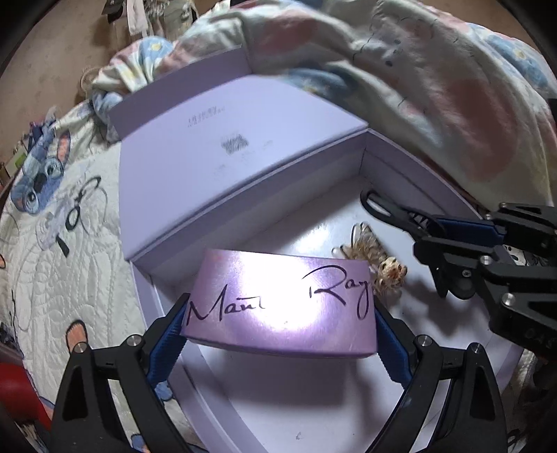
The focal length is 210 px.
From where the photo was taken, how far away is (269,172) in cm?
14.3

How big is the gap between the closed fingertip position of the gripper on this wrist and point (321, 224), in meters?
0.076

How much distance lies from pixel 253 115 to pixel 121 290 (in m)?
0.211

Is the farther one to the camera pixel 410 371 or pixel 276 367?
pixel 276 367

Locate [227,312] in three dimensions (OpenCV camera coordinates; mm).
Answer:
(-22, 34, 89)

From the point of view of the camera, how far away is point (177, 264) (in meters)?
0.146

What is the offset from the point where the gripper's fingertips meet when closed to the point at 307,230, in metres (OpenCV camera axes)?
(0.025, -0.039, 0.047)

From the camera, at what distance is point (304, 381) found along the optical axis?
0.388 feet

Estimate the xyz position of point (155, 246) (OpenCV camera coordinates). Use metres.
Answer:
(-0.080, 0.007, 0.124)

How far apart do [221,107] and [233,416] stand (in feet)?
0.931

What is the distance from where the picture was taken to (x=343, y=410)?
10.4cm

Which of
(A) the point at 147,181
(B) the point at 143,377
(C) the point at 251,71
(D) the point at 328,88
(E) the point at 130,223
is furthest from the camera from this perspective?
(C) the point at 251,71

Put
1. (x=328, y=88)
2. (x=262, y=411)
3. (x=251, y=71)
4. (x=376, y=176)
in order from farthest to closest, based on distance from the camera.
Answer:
(x=251, y=71) > (x=328, y=88) > (x=376, y=176) > (x=262, y=411)

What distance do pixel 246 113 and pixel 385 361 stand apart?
8.80 inches

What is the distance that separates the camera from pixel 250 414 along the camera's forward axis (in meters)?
0.107

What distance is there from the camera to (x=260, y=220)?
0.168 meters

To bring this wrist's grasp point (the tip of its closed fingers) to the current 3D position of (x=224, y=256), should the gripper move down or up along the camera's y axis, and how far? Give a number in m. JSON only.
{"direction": "up", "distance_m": 0.024}

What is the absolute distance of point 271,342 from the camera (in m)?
0.081

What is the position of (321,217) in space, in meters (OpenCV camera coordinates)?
(0.038, -0.016, 0.183)

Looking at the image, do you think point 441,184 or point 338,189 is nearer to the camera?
point 441,184

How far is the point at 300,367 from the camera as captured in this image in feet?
0.406

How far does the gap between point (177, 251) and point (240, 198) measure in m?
0.058

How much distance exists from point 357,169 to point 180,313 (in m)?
0.194

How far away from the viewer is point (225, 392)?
0.116 meters

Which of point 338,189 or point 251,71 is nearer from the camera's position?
point 338,189

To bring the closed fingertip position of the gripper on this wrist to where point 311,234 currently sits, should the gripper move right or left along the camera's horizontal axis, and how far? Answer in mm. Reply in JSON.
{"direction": "right", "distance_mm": 28}

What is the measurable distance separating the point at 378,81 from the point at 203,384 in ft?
1.094
